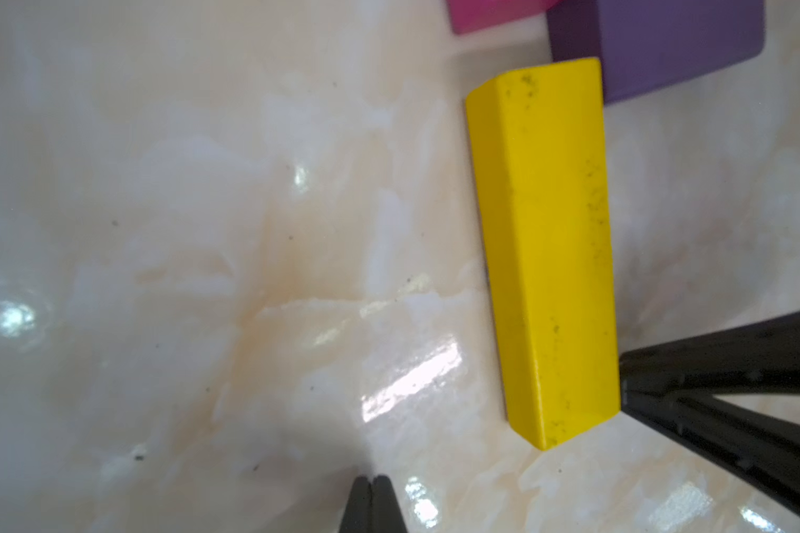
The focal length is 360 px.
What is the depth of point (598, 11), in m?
0.082
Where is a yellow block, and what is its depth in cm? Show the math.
Pixel: (535, 113)
Edges: (531, 67), (556, 444)
Apparent size = sqrt((556 - 531)^2 + (444 - 67)^2) = 378 px
Actual size ≈ 8.9 cm
Distance from the camera = focal length * actual size / apparent size = 360 * 8.9 / 378 = 8.5 cm
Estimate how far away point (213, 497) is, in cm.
8.7
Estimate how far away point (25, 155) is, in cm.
6.6
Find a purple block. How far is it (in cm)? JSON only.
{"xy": [661, 36], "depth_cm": 8.9}
